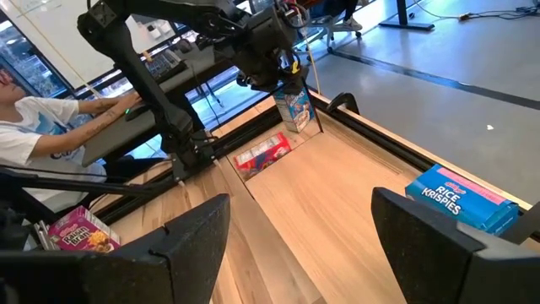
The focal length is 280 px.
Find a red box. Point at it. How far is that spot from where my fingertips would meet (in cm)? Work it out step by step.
Where the fingertips would meet: pixel (302, 200), depth ≈ 10.9 cm
Red box: pixel (271, 150), depth ≈ 58.1 cm
Ahead = object depth - fingertip depth = 58.1 - 10.9 = 47.2 cm
Right of the fingertips ≈ -2.0 cm
Down from the fingertips ≈ -2.4 cm
Total distance = √(ahead² + right² + down²) = √(47.2² + (-2.0)² + (-2.4)²) = 47.3 cm
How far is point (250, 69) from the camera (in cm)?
53.1
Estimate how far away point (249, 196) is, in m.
0.59
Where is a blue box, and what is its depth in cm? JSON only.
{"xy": [441, 189], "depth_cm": 23.7}
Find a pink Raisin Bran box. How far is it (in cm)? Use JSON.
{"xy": [79, 232], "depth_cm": 57.7}
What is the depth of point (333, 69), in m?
3.08
